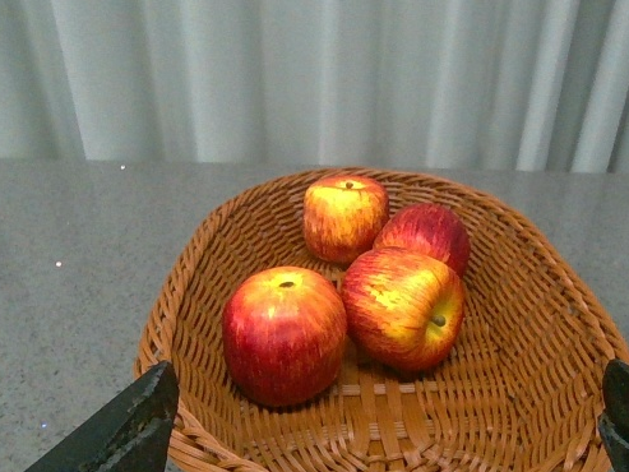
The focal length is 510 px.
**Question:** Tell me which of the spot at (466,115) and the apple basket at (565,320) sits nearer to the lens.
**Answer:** The apple basket at (565,320).

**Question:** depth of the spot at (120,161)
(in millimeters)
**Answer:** 688mm.

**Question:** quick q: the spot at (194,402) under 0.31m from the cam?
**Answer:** Yep.

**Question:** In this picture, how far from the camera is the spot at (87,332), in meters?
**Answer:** 0.357m.

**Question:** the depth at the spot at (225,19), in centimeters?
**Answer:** 61.4cm.

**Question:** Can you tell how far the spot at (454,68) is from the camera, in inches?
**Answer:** 24.2in.

